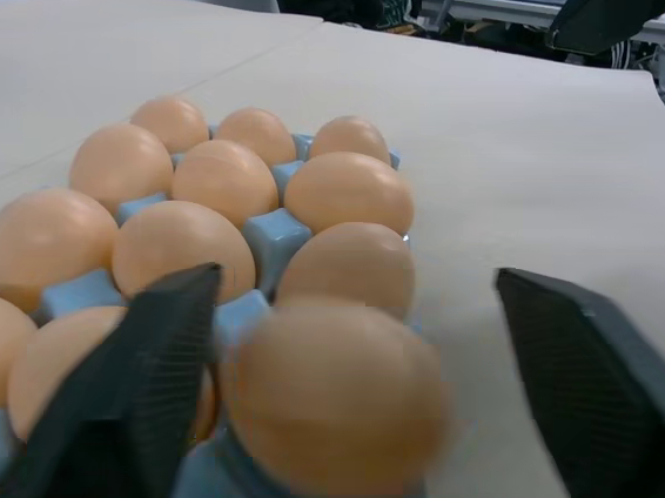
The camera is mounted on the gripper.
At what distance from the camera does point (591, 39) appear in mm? The camera is 160 millimeters from point (591, 39).
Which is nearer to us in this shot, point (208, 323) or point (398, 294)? The nearer one is point (208, 323).
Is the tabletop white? Yes, the tabletop is white.
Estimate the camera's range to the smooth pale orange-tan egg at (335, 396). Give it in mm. Around 84 millimeters.
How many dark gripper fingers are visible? Two fingers
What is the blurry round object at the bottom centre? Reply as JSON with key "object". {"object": "egg"}
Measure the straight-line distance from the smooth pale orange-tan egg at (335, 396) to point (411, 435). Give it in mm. Roughly 16 millimeters.
